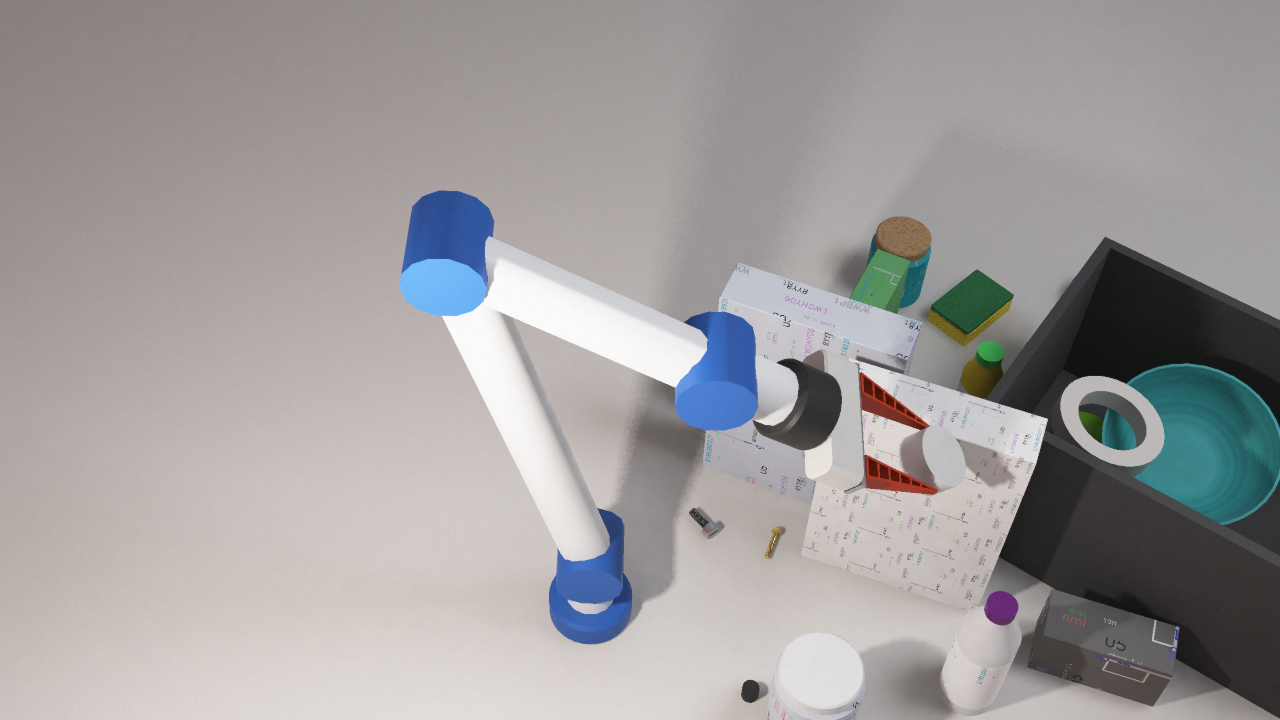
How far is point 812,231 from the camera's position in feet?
6.457

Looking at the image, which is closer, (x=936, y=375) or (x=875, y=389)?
(x=875, y=389)

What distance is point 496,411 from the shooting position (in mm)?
1292

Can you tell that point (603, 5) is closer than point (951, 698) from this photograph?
No

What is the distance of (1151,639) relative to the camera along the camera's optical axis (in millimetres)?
1516

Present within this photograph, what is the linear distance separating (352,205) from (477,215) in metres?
0.858

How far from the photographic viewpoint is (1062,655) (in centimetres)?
153.2

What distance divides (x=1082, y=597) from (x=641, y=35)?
107.0 cm

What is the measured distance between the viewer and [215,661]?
1552 mm

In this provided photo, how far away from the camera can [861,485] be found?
1.281 metres

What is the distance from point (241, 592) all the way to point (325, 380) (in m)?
0.297

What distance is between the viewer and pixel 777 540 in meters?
1.663

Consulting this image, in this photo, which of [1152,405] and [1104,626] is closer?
[1104,626]

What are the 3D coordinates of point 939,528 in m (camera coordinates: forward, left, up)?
(1.520, -0.307, -0.173)

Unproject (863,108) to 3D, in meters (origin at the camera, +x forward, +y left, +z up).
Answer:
(2.125, -0.320, 0.360)

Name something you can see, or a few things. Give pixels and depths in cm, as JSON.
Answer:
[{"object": "box", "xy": [940, 527], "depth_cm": 151.8}, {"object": "bowl", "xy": [1206, 440], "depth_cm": 164.0}]

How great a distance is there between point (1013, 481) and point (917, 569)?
0.683 ft

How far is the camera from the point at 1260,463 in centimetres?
159.6
